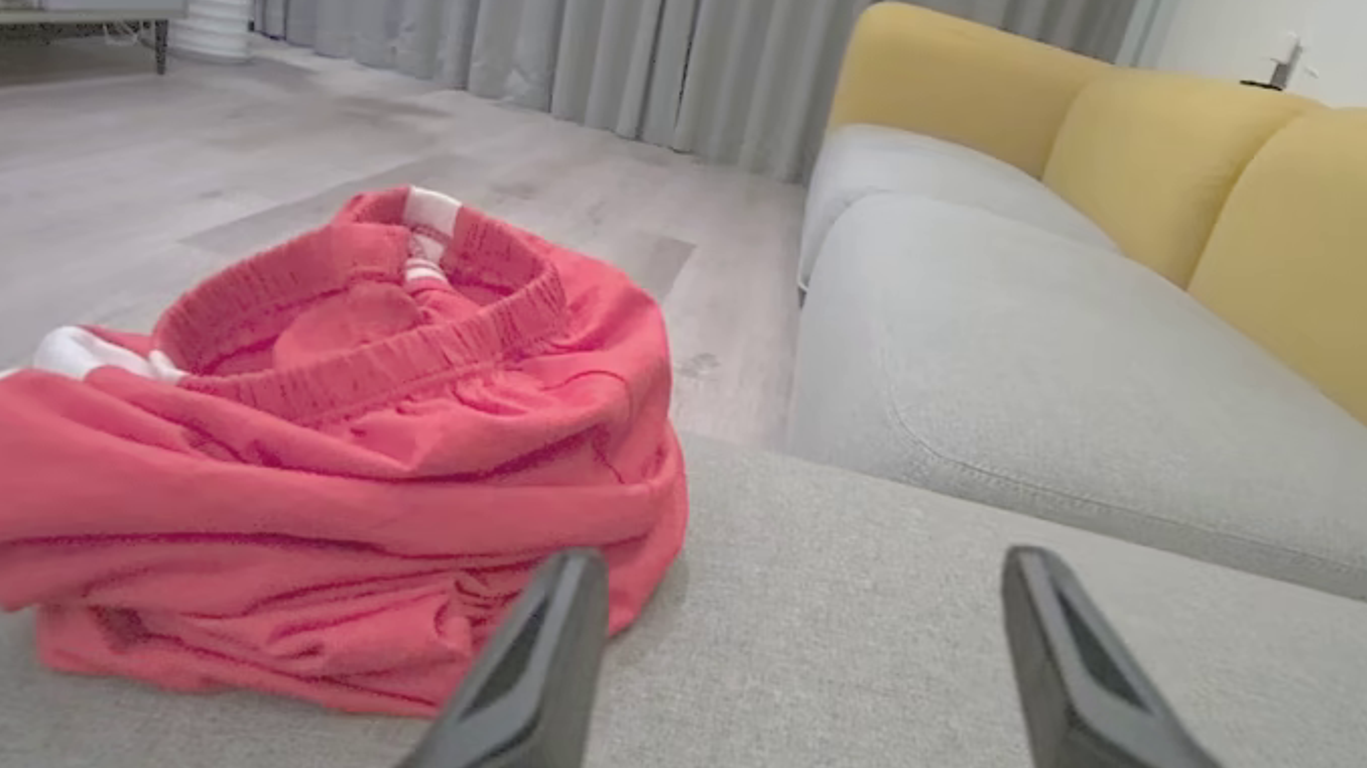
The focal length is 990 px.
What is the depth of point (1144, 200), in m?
1.928
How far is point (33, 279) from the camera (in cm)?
130.9
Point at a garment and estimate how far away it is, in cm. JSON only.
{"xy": [319, 456], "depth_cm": 24.3}
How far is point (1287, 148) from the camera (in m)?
1.478
